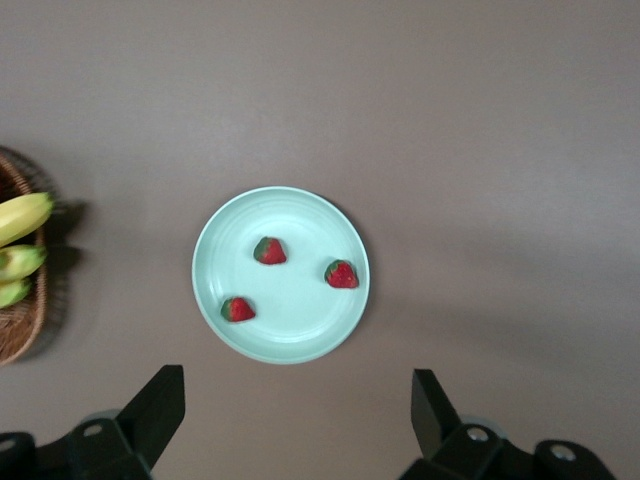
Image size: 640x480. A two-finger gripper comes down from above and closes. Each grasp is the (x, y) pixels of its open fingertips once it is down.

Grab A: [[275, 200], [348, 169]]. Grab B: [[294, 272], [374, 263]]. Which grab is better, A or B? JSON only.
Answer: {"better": "B", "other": "finger_hits_object"}

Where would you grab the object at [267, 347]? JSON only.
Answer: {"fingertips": [[294, 273], [374, 267]]}

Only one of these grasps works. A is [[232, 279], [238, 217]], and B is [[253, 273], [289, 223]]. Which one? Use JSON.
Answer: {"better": "B", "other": "misses"}

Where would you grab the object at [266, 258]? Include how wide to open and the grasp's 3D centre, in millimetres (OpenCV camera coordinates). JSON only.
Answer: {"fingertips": [[259, 229], [286, 272]], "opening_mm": 57, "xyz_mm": [-56, 7, 439]}

